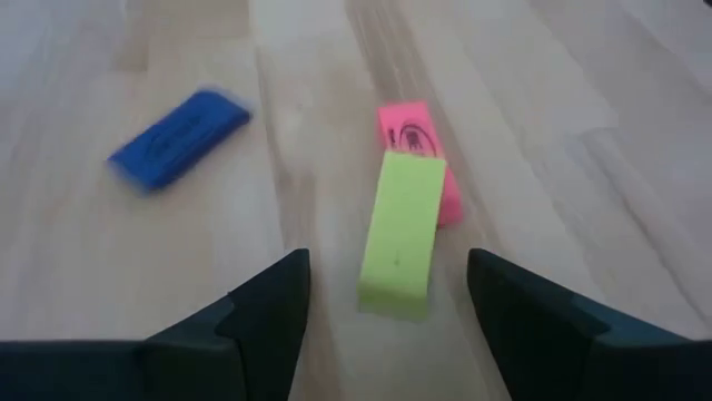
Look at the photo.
Input: Which side edge of the image, right or left, would the small blue eraser at <154, 159> reach if pushed sideways along the longest route out?
Output: right
Input: To move the small blue eraser at <154, 159> onto the spot of the pink eraser at <408, 135> by the shortest path, which way does it go in the image, left or right?
Output: right
